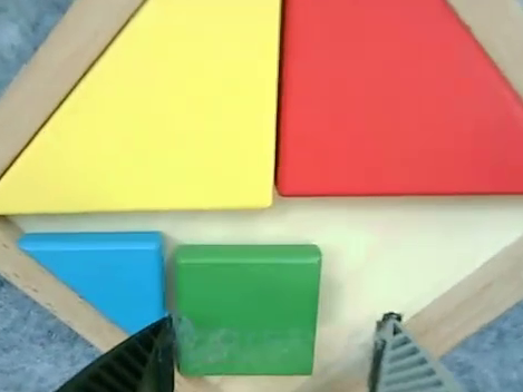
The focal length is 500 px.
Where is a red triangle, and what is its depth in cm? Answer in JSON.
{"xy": [394, 89], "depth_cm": 10.3}
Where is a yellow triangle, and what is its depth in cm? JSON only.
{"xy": [161, 113], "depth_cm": 10.7}
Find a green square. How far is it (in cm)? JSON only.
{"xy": [249, 306], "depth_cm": 12.4}
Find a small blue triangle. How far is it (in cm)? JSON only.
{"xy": [109, 273], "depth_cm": 12.3}
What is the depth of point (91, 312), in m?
0.129
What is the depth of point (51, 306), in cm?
12.9
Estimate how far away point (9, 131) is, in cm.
11.1
